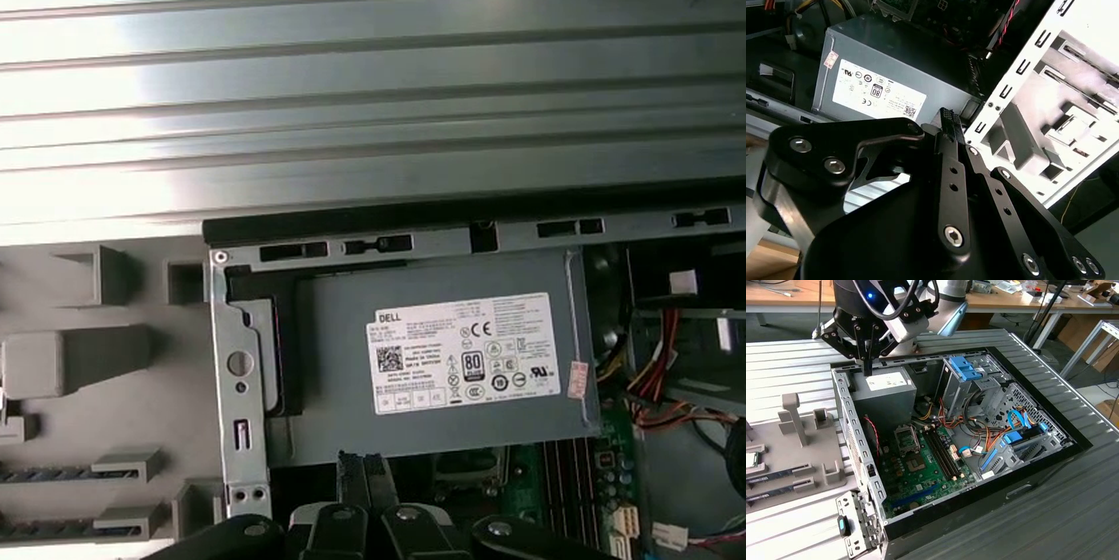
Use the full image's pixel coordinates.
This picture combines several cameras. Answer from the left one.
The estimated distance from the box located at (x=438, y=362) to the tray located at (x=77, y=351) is 165 mm.
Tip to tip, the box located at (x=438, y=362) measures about 121 mm.
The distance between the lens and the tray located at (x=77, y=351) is 244 mm.
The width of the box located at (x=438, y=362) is 78 mm.
